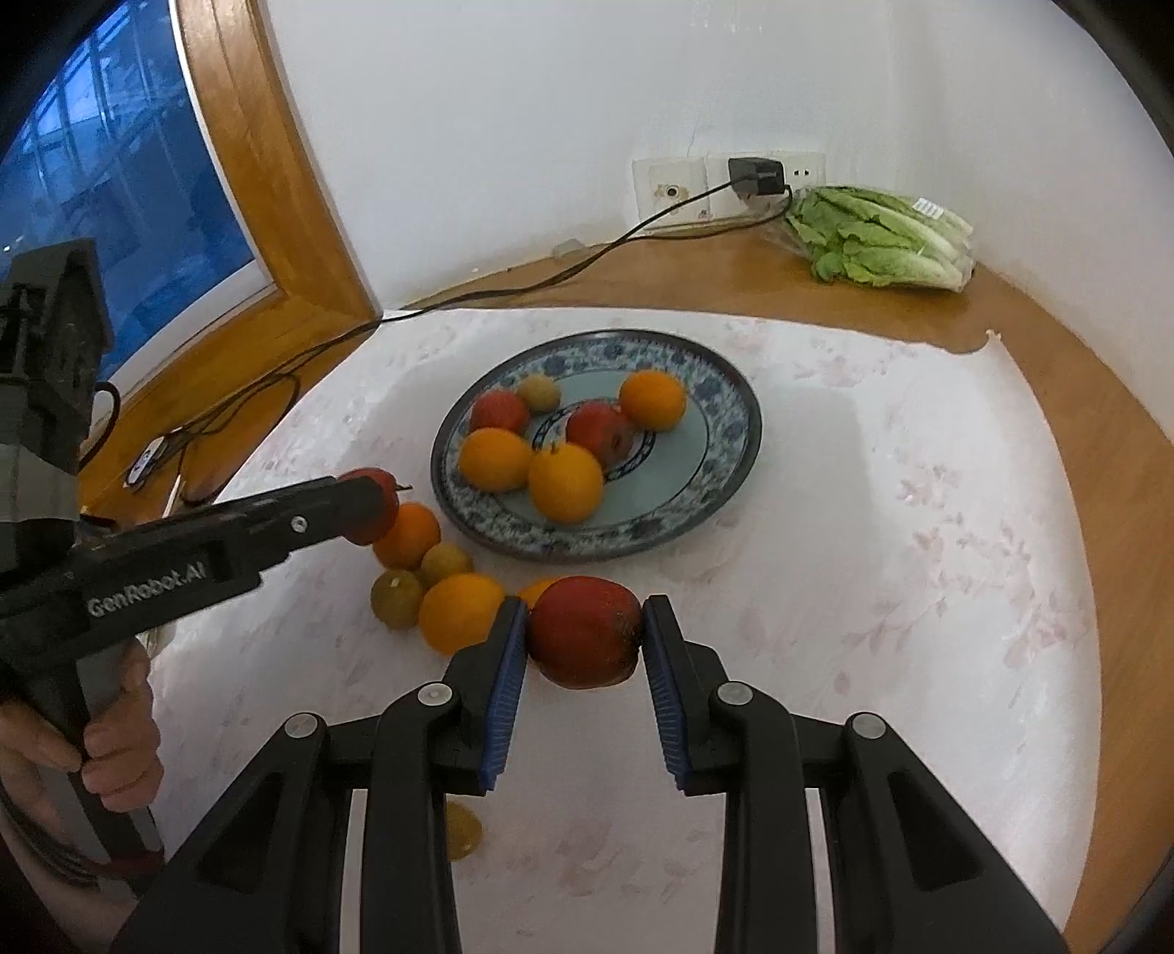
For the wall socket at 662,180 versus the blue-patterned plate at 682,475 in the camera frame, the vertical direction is up.
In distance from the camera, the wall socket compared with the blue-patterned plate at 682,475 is farther.
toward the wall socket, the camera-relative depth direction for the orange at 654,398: farther
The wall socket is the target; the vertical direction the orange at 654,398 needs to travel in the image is up.
